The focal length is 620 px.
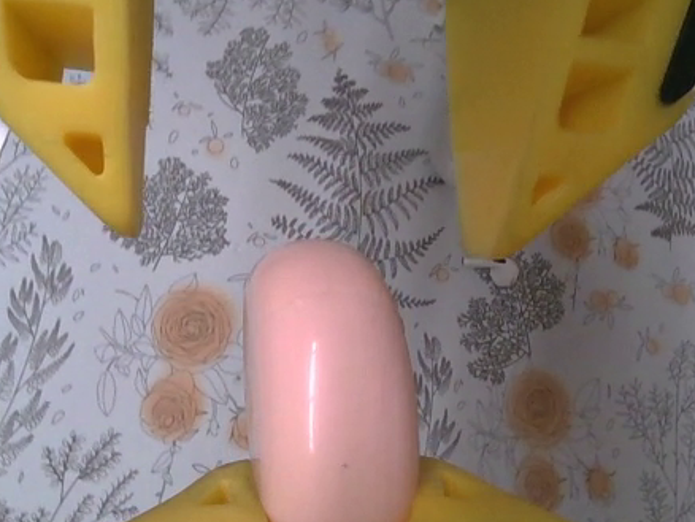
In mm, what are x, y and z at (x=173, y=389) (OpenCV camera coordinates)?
(-84, 62, 297)

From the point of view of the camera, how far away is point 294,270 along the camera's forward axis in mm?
85

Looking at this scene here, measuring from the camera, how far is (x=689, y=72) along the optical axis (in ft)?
0.310

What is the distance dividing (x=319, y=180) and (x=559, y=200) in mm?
253

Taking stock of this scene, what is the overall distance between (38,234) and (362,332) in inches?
10.53

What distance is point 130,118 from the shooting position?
8.5cm

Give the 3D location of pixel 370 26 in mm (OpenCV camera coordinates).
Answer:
(14, -143, 379)

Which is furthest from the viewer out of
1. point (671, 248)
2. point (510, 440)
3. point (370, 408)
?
point (671, 248)

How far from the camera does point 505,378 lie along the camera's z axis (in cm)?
34.8

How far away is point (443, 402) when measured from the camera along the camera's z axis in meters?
0.334

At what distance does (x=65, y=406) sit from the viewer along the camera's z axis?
0.925ft

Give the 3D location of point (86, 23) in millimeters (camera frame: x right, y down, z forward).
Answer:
(-34, -31, 80)

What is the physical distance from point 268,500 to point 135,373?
24.0 centimetres

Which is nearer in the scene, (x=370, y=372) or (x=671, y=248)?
(x=370, y=372)

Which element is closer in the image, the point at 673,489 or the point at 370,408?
the point at 370,408

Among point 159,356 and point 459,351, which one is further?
point 459,351

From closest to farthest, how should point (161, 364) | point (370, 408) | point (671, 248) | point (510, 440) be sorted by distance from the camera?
1. point (370, 408)
2. point (161, 364)
3. point (510, 440)
4. point (671, 248)

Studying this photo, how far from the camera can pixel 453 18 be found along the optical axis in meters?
0.120

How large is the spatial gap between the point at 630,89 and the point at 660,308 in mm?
336

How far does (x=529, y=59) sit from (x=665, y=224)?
1.176 ft

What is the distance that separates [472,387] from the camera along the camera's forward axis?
341 mm

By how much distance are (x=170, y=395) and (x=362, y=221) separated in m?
0.138

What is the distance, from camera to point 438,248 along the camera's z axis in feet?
1.167
